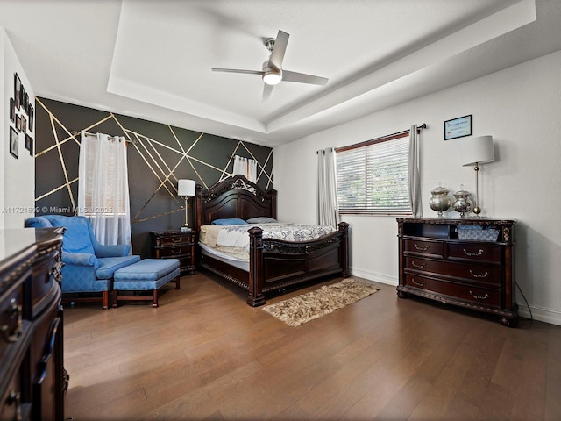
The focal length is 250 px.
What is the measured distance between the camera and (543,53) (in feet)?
8.33

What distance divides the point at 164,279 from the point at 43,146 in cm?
252

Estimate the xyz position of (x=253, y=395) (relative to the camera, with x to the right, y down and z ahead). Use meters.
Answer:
(-0.17, 1.15, 1.56)

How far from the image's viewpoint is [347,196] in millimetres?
4461

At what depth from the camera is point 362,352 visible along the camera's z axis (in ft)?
6.63

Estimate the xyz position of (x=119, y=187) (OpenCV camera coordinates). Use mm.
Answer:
(-2495, -360, 3889)

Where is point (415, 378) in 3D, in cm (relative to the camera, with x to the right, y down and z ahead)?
(92, 114, 170)

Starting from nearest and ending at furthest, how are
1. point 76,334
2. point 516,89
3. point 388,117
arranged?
1. point 76,334
2. point 516,89
3. point 388,117

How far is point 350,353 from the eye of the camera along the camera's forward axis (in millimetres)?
2012

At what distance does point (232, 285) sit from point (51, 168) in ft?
9.86

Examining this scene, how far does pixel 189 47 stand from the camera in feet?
8.87

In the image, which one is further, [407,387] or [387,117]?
[387,117]

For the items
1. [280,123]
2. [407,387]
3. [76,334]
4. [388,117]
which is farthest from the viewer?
[280,123]

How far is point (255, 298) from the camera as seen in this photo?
2.98 meters

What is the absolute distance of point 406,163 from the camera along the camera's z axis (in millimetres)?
3666

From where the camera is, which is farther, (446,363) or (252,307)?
(252,307)

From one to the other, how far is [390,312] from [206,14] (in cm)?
349

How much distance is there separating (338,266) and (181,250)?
262 cm

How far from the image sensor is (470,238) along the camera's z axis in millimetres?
2729

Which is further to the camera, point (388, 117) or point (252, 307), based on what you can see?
point (388, 117)

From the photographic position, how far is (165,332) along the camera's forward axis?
2.32 m

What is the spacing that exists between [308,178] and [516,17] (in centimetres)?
350

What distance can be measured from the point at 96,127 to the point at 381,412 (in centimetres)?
479
